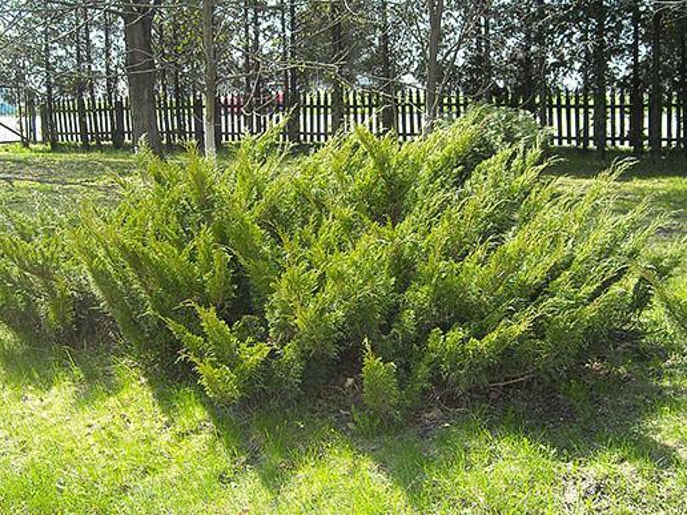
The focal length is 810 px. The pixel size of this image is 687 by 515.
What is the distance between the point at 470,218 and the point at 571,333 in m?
0.80

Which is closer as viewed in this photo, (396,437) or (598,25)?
(396,437)

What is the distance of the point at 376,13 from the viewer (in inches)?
537

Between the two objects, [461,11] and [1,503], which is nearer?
[1,503]

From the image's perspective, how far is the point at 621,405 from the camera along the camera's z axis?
11.9 feet

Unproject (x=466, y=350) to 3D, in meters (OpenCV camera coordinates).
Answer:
(0.51, 0.39, 3.40)

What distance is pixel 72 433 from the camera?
12.3ft

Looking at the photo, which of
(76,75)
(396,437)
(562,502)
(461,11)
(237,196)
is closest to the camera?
(562,502)

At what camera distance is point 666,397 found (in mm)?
3691

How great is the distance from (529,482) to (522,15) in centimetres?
1344

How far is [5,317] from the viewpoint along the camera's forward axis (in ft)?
15.7

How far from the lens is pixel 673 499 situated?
2869 millimetres

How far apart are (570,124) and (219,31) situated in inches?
368

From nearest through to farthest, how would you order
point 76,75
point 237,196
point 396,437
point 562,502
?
1. point 562,502
2. point 396,437
3. point 237,196
4. point 76,75

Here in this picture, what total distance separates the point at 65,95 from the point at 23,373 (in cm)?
1921

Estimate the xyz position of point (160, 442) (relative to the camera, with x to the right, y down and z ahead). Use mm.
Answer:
(-823, 832, 3627)

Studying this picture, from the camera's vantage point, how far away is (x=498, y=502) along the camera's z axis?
114 inches

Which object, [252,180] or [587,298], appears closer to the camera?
[587,298]

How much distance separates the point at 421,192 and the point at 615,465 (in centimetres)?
177

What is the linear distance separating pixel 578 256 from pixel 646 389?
2.27 feet

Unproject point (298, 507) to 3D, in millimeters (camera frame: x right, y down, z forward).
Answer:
(-166, 929, 3009)

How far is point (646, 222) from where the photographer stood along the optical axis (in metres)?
8.74

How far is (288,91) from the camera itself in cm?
1802
